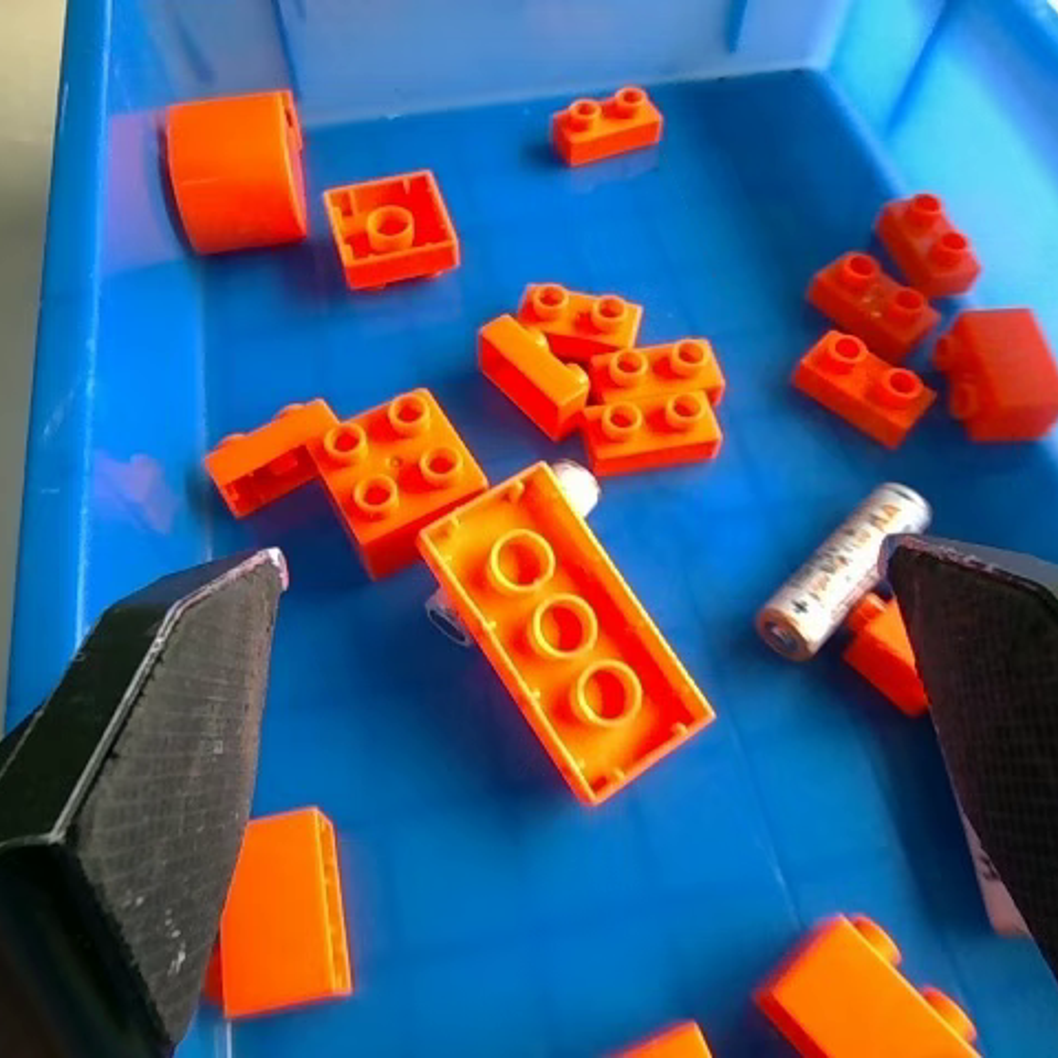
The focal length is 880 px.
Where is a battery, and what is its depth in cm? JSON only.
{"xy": [799, 618], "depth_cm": 17.2}
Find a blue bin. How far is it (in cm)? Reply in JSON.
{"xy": [530, 924], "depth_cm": 15.5}
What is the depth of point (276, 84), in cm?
25.2
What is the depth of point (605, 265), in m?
0.238
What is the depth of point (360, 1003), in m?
0.148
